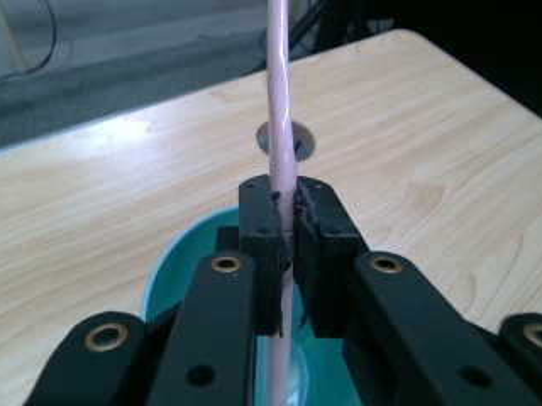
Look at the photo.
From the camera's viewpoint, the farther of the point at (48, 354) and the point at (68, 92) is the point at (68, 92).
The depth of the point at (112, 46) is 55.3 inches.
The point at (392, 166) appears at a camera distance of 12.4 inches.
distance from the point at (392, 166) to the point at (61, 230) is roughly 10.1 inches
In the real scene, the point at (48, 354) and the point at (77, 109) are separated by 46.6 inches, point to point.
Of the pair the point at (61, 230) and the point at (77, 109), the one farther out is the point at (77, 109).
